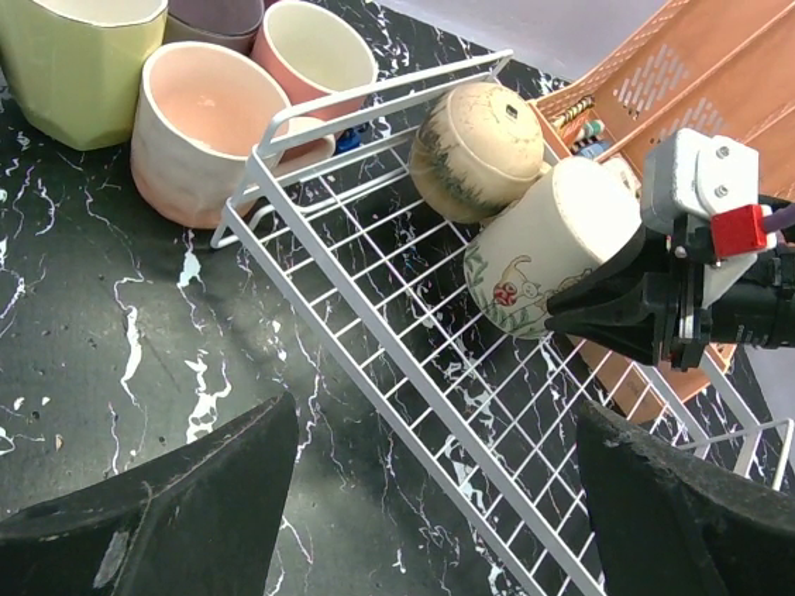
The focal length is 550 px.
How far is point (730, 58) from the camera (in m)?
0.618
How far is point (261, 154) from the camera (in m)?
0.304
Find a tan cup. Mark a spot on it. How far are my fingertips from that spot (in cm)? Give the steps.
Where the fingertips would meet: pixel (434, 412), depth ~ 14.9 cm
Tan cup: pixel (207, 104), depth ~ 35.6 cm
Forward = object depth - fingertip depth = 35.6 - 14.9 = 20.7 cm
Right of the fingertips ~ -15.0 cm
Down from the fingertips ~ -17.3 cm
Total distance = sqrt(forward**2 + right**2 + down**2) = sqrt(20.7**2 + (-15.0)**2 + (-17.3)**2) = 30.9 cm
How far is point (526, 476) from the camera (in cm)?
46.5
